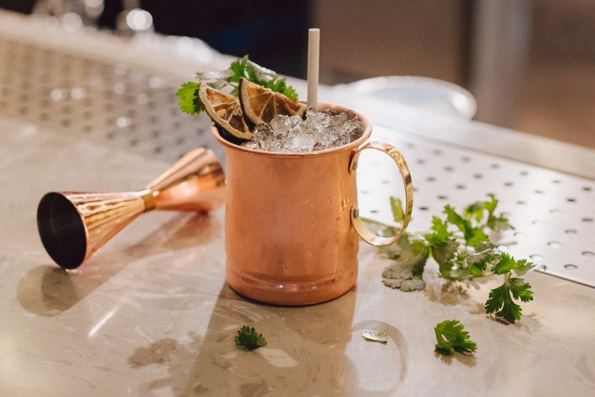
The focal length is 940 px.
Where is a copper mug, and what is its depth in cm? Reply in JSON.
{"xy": [298, 220], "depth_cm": 50.9}
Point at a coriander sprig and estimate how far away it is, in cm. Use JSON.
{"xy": [462, 255], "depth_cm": 56.6}
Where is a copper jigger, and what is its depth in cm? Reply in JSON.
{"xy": [119, 209], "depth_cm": 58.7}
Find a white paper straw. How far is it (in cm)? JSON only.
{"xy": [313, 65], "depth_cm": 51.8}
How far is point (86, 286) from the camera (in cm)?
56.0
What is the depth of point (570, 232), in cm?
61.1
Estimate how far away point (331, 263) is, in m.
0.53
